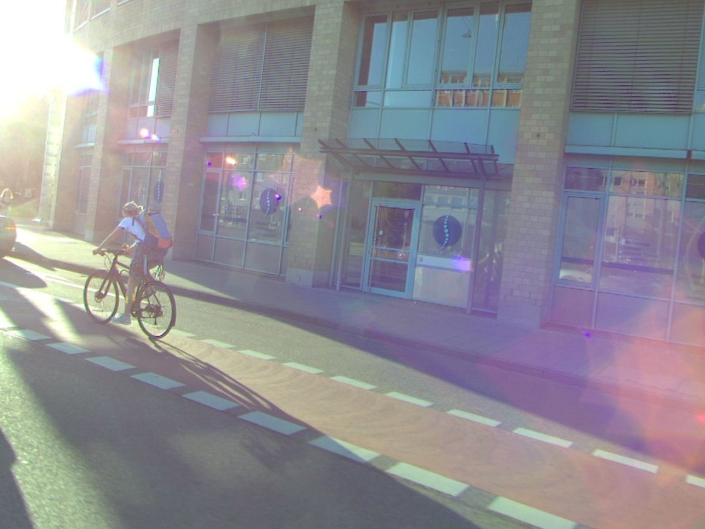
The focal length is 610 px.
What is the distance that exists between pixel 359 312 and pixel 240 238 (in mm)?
6731

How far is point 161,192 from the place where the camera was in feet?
66.4

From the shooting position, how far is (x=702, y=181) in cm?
1263

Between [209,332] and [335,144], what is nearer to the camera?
[209,332]

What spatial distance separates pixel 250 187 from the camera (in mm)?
17254

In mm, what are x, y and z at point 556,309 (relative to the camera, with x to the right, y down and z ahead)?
(4277, 900, 12781)

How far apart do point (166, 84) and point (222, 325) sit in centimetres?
1321

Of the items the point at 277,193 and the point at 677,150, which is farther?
the point at 277,193

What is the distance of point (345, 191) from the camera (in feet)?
50.8

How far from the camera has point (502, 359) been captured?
912cm

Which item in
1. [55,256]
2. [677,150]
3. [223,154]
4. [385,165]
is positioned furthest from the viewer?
[223,154]

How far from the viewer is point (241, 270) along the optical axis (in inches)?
689

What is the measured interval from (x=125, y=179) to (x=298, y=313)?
1400 centimetres

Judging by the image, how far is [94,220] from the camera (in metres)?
22.2

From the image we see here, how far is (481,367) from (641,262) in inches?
206

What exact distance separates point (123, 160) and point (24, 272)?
9846 millimetres

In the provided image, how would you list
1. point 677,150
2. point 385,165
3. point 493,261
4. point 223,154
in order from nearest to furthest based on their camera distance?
point 677,150 → point 493,261 → point 385,165 → point 223,154

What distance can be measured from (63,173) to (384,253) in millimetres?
15969

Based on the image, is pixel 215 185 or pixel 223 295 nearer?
pixel 223 295

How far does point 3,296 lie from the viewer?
945cm

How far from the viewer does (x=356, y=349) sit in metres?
8.91

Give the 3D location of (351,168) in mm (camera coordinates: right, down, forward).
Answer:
(-23, -2217, 14553)

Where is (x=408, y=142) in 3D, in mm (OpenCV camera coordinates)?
(1330, -2805, 14447)
